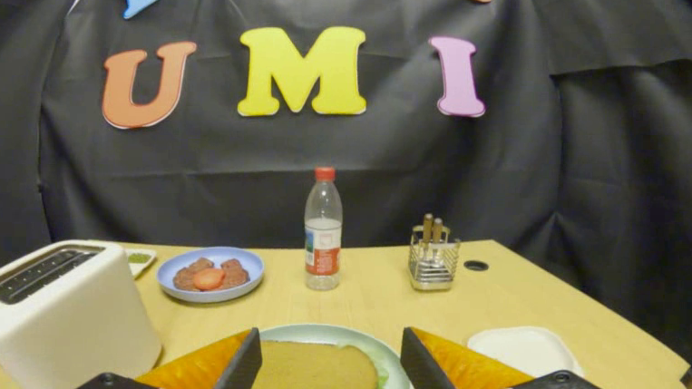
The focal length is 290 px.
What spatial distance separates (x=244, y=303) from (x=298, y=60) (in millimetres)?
708

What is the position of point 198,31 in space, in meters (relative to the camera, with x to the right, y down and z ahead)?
(-0.441, -0.577, 0.662)

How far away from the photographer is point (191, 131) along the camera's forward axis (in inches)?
27.75

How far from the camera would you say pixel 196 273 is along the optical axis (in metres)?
0.464

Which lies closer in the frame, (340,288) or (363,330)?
(363,330)

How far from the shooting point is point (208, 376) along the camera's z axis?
8.3cm

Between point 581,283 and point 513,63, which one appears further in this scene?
point 513,63

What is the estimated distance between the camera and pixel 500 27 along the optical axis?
762 millimetres

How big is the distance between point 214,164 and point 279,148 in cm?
18.6

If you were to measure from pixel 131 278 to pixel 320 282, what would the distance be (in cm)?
31.8

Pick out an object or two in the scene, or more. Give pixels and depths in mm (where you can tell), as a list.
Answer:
- white shallow tray (524, 347): 267 mm
- white plastic toaster (59, 318)

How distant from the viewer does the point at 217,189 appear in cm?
73.8

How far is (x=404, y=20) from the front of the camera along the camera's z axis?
758mm

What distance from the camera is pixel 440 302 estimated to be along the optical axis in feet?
1.434

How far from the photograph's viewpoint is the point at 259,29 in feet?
2.280

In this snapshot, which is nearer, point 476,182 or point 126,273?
point 126,273

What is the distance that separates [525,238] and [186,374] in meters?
1.069

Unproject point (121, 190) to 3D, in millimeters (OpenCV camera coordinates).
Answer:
(-662, -21, 672)
